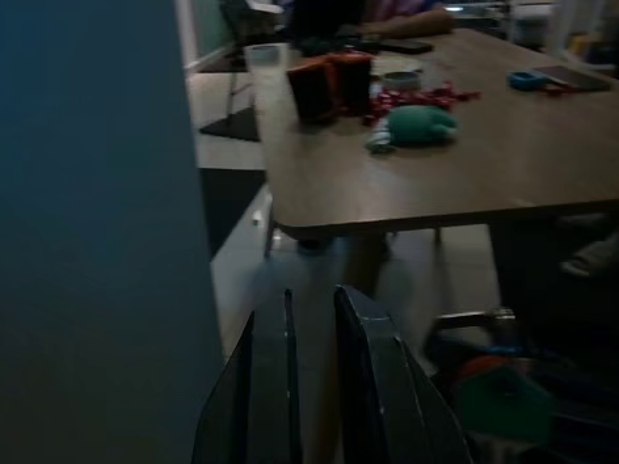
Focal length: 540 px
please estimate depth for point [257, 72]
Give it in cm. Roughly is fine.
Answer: 123 cm.
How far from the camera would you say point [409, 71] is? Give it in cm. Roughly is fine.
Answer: Depth: 113 cm.
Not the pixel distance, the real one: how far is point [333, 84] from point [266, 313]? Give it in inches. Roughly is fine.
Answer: Estimated: 32 in.
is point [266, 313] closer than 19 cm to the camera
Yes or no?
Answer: yes
